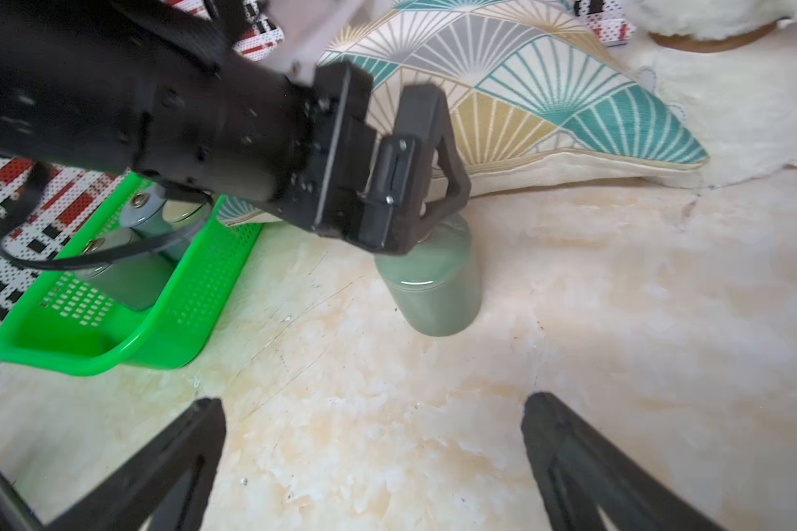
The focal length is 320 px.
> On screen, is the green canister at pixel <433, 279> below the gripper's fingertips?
no
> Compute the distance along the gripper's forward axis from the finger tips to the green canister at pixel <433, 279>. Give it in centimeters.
13.5 cm
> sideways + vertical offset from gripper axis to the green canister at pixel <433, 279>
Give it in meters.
right: 0.046 m and down: 0.042 m
